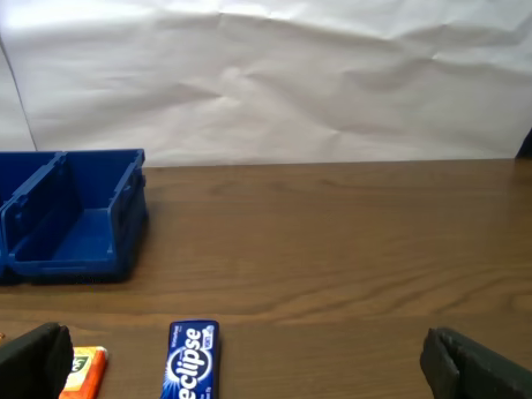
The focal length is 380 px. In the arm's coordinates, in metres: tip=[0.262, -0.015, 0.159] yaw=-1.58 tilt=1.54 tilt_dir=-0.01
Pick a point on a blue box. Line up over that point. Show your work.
Blue box: pixel (74, 215)
Where the gripper would land: below the picture
Error right in the picture ≈ -0.221 m
Error up in the picture ≈ 0.321 m
Picture right, in the arm's axes = (cos(yaw), sin(yaw)) = (cos(-1.58), sin(-1.58)) = (-0.009, -1.000)
Picture up, in the arm's axes = (-sin(yaw), cos(yaw)) = (1.000, -0.009)
Move = error right × picture right + error up × picture up = -0.221 × (-0.009, -1.000) + 0.321 × (1.000, -0.009) = (0.323, 0.218) m
Goal = tip + move = (0.262, -0.015) + (0.323, 0.218) = (0.585, 0.203) m
Length of the move = √(0.323² + 0.218²) = 0.390 m
Lined up already (within 0.02 m)? 0.390 ≥ 0.02, so no
